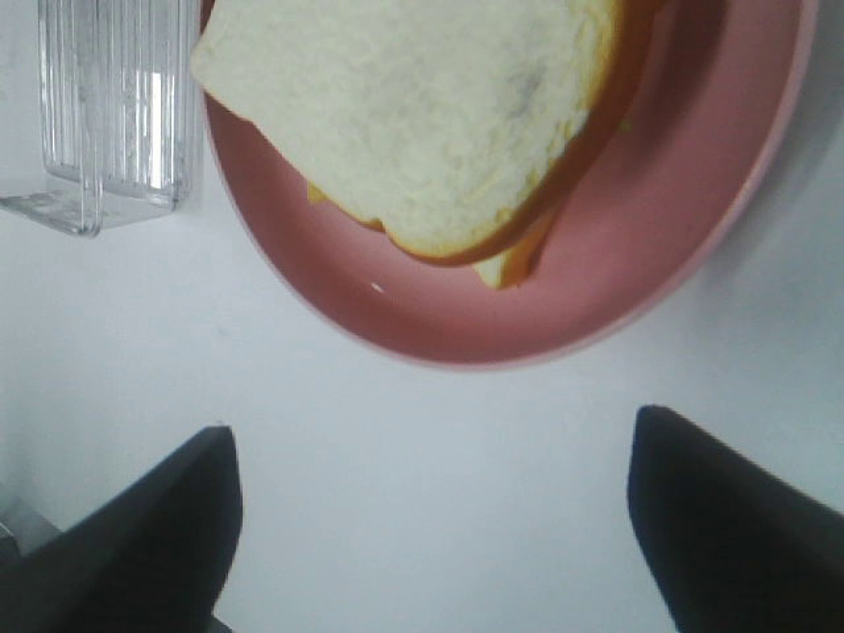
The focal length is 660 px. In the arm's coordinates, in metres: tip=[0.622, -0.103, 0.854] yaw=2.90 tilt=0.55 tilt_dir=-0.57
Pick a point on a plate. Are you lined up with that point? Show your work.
Plate: at (681, 170)
Where the gripper would land: (561, 353)
Gap right in the picture ~ 0.025 m
Gap up in the picture ~ 0.053 m
Picture right, in the arm's axes = (cos(yaw), sin(yaw)) = (cos(2.90), sin(2.90)) = (-0.971, 0.239)
Picture up, in the arm's axes = (-sin(yaw), cos(yaw)) = (-0.239, -0.971)
Move = gap right * picture right + gap up * picture up = 0.025 * (-0.971, 0.239) + 0.053 * (-0.239, -0.971) = (-0.037, -0.045) m
Goal = tip + move = (0.622, -0.103) + (-0.037, -0.045) = (0.585, -0.148) m
Distance to move = sqrt((-0.037)**2 + (-0.045)**2) = 0.058 m
Lined up (within 0.02 m)? 0.058 >= 0.02, so no
